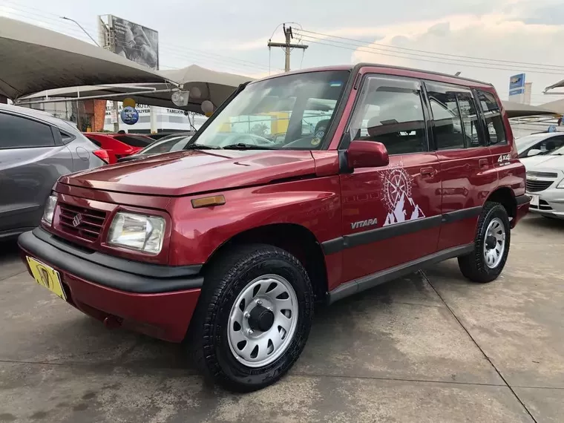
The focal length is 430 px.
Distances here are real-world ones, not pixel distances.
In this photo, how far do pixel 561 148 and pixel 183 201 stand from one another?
8297 mm

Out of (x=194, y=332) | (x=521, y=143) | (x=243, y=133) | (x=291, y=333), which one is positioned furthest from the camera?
(x=521, y=143)

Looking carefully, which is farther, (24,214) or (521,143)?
(521,143)

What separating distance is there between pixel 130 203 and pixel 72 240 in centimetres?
53

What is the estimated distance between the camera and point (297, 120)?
2.80 m

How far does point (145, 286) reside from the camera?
187 cm

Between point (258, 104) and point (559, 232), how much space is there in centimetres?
573

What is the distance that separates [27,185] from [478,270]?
14.7 feet

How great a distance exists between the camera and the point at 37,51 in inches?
410

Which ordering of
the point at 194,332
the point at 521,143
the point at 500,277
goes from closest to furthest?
1. the point at 194,332
2. the point at 500,277
3. the point at 521,143

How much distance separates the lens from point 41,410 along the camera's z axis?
6.93 feet

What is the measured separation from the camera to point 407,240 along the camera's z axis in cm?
303

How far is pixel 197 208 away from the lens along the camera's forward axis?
1.97 m

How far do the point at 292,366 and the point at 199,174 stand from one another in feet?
4.09

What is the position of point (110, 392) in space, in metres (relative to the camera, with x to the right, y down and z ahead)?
(-0.91, 0.96, 2.28)

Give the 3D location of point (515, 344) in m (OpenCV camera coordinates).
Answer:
(1.56, 0.89, 2.88)

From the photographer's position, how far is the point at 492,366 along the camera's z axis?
2588 millimetres

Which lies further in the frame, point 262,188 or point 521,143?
point 521,143

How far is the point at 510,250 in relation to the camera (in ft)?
17.9

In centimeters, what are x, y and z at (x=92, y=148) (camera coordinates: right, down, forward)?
(-224, -75, 507)

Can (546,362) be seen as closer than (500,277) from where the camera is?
Yes

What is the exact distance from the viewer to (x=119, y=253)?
6.64ft

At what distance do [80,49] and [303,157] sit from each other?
34.6 ft
